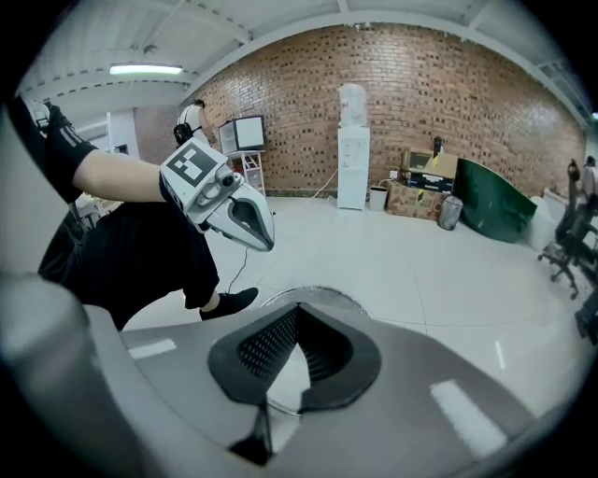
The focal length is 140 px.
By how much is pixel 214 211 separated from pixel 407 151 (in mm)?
1745

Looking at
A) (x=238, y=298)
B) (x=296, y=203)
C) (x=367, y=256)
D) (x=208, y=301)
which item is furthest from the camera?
(x=296, y=203)

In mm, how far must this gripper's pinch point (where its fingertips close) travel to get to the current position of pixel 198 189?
173

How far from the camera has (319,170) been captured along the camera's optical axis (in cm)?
182.8

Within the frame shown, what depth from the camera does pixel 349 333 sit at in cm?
6.2

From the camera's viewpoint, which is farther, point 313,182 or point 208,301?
point 313,182

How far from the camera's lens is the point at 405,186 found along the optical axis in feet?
3.953

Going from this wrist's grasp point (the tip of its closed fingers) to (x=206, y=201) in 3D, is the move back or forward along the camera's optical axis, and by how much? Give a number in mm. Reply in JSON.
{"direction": "forward", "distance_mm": 70}

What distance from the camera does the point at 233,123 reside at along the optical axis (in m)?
1.490

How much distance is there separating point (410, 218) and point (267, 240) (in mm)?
1564

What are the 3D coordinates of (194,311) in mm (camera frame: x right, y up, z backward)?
(-499, -370, -533)

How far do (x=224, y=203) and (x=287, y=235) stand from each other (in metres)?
0.931

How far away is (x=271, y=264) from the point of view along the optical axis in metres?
0.832

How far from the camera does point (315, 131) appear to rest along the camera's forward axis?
5.178ft

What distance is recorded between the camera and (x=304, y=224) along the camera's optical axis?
1.280 meters

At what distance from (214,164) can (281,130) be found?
81.79 inches

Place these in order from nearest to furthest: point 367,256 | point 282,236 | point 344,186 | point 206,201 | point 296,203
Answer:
point 206,201 → point 367,256 → point 282,236 → point 344,186 → point 296,203

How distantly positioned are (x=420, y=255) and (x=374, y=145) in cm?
137.4

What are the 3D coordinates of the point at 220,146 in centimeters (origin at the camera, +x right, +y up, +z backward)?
(-145.6, 162.3, -214.8)

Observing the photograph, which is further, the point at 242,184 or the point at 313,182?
the point at 313,182

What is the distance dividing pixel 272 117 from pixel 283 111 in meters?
0.193

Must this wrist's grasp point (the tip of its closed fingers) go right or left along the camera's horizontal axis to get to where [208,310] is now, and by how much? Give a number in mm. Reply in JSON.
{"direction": "left", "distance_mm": 331}

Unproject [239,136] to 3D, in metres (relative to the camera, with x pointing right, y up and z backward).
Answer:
(-0.790, 1.295, -1.573)

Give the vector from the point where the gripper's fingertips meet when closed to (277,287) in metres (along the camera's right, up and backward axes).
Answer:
(-0.104, -0.214, -0.574)

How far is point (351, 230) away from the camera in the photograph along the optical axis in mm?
1117

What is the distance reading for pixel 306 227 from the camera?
1226 millimetres

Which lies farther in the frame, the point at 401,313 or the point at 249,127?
the point at 249,127
